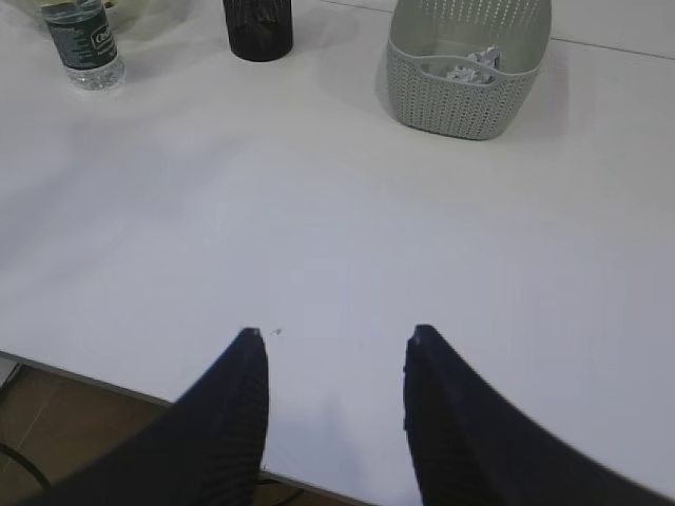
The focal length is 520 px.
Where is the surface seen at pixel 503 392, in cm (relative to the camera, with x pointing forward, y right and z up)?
(37.8, 11.9, -11.6)

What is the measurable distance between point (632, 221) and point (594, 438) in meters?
0.22

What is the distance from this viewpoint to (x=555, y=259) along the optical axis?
0.45 m

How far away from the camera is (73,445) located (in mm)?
1030

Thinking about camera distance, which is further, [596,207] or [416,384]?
[596,207]

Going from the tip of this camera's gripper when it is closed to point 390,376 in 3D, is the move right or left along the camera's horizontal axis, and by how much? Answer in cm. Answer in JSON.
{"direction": "right", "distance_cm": 3.9}

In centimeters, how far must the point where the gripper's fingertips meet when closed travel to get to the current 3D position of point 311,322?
29.3

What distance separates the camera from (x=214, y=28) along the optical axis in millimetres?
670

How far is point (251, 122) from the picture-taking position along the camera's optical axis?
55.8 cm

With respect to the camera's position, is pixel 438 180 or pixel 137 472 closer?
pixel 137 472

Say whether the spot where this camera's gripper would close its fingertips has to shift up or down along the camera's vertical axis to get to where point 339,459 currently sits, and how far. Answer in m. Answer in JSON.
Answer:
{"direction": "down", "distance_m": 0.126}

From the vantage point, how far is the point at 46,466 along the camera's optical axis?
1.01 meters

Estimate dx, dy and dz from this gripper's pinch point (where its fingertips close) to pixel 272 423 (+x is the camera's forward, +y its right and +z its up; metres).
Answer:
(0.241, -0.045, -0.107)

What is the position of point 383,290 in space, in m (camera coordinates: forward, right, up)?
(0.430, 0.036, -0.048)

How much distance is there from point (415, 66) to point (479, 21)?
209 millimetres

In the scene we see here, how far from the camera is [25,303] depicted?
41.7 cm

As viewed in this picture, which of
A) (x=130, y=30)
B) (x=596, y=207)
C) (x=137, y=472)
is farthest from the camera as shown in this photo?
(x=130, y=30)

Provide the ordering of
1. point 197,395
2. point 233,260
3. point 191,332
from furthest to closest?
1. point 233,260
2. point 191,332
3. point 197,395

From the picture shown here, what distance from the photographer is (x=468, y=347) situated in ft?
1.31

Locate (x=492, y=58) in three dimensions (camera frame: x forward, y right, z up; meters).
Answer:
(0.550, 0.161, 0.184)

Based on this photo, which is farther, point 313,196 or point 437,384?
point 313,196

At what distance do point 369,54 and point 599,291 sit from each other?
1.267ft

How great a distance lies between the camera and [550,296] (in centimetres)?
43.0

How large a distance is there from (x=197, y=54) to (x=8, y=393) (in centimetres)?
88.3

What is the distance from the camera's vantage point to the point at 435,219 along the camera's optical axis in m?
0.48

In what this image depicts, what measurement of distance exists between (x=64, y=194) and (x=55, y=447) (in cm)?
77.0

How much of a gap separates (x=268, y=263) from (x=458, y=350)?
0.564 ft
